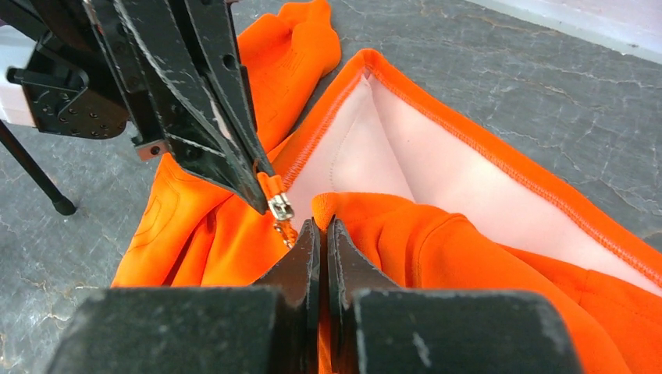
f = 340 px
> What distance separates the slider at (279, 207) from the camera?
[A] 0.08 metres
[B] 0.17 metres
[B] 0.17 metres
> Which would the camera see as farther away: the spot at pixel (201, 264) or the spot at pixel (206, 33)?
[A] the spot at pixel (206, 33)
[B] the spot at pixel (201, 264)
[B] the spot at pixel (201, 264)
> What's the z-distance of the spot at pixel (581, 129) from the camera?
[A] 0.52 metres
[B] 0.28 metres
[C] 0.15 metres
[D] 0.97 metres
[B] 0.28 metres
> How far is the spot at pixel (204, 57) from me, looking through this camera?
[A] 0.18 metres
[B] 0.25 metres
[A] 0.18 metres
